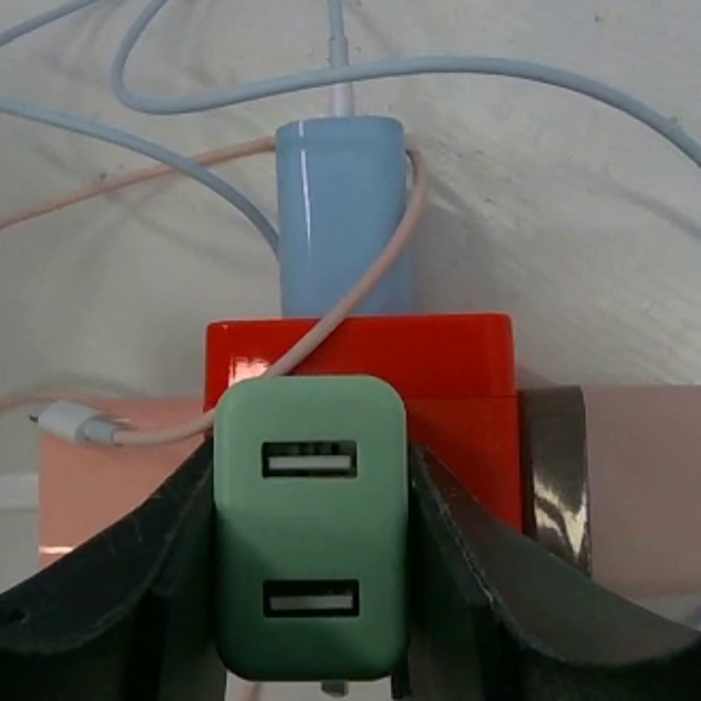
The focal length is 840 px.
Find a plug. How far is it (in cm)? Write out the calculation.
Location: (313, 481)
Opposite edges: (310, 377), (310, 680)
Size in the image = 680 - 377 = 303 px
Actual size ≈ 4.0 cm
Distance from the camera = focal length × actual size / size in the image = 840 × 4.0 / 303 = 11.1 cm
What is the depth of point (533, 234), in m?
0.210
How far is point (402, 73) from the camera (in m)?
0.224
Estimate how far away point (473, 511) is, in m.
0.109
